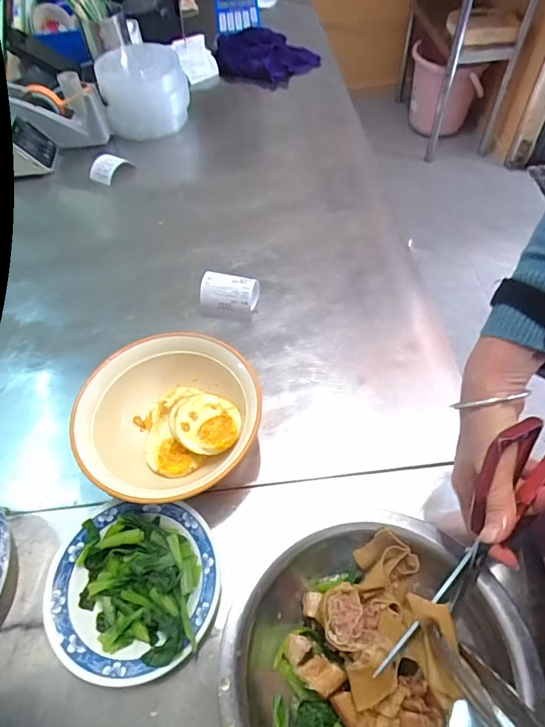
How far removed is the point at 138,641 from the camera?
1.457 feet

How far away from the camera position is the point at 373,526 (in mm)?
471

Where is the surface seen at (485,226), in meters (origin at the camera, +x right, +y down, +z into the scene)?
(0.830, -0.535, 1.831)

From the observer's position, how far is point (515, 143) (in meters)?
1.915

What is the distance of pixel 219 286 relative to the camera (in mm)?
683

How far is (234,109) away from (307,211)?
0.396 metres

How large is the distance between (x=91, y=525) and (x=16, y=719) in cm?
21.0

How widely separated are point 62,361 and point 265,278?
328 millimetres

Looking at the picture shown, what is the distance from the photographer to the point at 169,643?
16.56 inches

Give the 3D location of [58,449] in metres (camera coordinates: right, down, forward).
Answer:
(-0.278, 0.111, 0.609)

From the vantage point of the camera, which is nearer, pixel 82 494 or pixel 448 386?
pixel 82 494

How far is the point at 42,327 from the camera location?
27.80 inches

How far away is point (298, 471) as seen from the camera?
636 mm

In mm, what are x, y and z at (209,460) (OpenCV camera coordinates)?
(-72, 112, 538)

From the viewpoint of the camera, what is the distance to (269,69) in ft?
3.488

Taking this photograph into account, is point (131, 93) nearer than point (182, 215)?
No

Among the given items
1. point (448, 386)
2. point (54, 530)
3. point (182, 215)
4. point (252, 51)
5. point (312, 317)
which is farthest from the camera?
point (252, 51)

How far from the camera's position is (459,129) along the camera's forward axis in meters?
1.981

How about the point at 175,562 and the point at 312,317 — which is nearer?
the point at 175,562

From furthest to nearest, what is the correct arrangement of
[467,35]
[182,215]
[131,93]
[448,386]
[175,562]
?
1. [467,35]
2. [131,93]
3. [182,215]
4. [448,386]
5. [175,562]

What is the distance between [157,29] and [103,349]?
860 millimetres

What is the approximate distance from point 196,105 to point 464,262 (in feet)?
3.893

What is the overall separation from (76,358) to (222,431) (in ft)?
0.916
